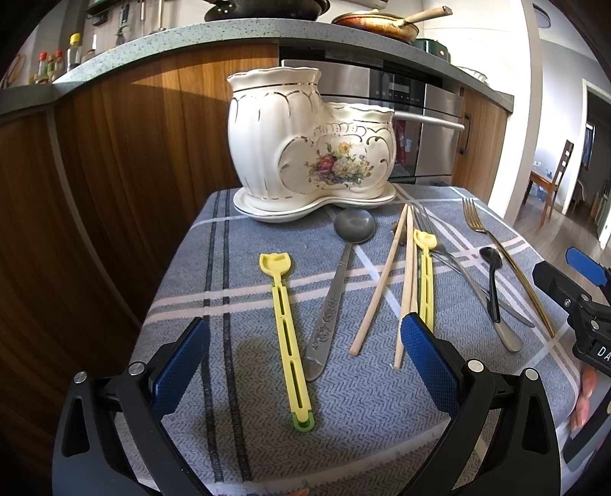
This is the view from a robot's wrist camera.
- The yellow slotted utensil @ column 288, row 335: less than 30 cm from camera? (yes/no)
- Yes
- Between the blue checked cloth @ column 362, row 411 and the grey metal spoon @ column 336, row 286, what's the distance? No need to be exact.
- Straight line: 9 cm.
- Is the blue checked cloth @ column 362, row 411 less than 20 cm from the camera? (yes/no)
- Yes
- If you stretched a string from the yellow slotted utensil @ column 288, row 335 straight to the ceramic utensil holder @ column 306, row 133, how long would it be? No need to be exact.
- ~15 cm
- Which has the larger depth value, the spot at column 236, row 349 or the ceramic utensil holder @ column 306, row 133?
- The more distant is the ceramic utensil holder @ column 306, row 133.
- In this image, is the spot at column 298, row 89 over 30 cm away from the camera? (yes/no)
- No
